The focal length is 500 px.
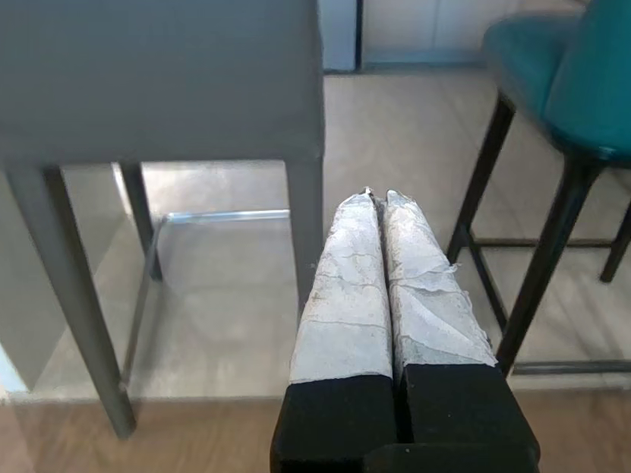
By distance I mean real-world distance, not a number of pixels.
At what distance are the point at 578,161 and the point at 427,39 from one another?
6.490ft

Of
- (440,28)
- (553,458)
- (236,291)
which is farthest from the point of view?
(440,28)

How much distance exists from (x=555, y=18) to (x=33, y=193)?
0.814m

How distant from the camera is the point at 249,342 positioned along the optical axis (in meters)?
1.089

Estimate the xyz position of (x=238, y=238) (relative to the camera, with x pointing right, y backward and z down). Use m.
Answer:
(-0.213, -1.384, 0.004)

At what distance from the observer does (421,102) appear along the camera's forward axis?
2.118 metres

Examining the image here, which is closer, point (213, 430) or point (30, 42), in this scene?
point (30, 42)

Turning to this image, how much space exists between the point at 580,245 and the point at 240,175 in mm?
1045

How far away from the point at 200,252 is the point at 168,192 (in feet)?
1.160

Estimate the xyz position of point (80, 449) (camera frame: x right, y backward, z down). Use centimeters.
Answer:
(-42.3, -90.0, 38.5)

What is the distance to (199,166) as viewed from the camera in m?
1.718

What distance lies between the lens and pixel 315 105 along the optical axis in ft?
1.832

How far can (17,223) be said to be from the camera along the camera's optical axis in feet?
3.156

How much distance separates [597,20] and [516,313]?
455mm

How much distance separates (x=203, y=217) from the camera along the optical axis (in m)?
1.425

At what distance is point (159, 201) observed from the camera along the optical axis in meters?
1.554

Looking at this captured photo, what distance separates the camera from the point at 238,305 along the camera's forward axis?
3.868 feet

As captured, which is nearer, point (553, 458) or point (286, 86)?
point (286, 86)

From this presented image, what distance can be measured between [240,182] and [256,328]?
0.645 meters

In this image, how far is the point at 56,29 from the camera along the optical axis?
1.628 ft

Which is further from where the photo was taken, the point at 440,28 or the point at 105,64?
the point at 440,28

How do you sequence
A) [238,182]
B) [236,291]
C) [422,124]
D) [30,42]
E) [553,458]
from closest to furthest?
[30,42] → [553,458] → [236,291] → [238,182] → [422,124]

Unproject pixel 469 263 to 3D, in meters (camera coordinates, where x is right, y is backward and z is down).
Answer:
(0.407, -1.284, 0.072)
